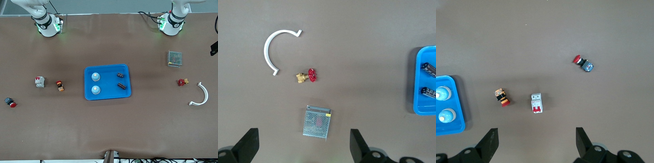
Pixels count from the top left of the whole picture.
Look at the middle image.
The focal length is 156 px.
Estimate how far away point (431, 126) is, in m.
0.634
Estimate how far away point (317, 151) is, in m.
0.685
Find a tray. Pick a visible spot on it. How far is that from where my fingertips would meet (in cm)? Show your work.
Where the fingertips would meet: pixel (304, 137), depth ≈ 16.4 cm
Tray: pixel (425, 110), depth ≈ 60.0 cm
Ahead = object depth - fingertip depth = 60.0 - 16.4 = 43.6 cm
Right of the fingertips ≈ 44.4 cm
Down from the fingertips ≈ 6.0 cm
Straight-line distance = √(ahead² + right² + down²) = √(43.6² + 44.4² + 6.0²) = 62.5 cm
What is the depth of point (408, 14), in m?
0.549
